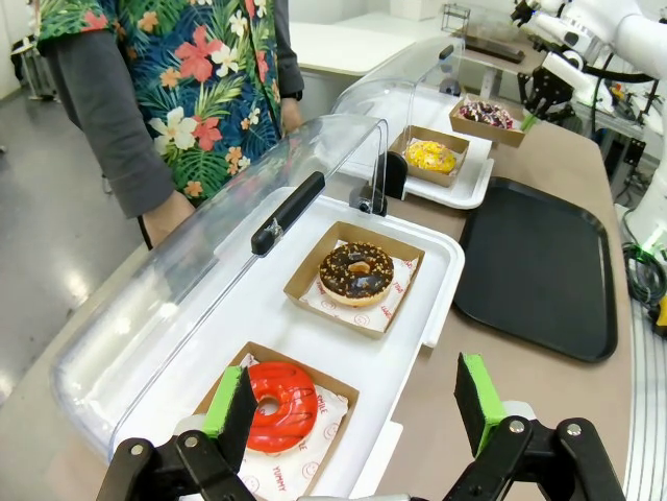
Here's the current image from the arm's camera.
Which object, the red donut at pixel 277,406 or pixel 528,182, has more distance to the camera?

Pixel 528,182

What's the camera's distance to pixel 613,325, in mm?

431 mm

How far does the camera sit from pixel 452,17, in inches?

73.8 in

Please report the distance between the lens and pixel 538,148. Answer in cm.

77.2 cm

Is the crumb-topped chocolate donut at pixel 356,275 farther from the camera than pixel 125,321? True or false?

True

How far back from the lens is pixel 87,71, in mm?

348 mm

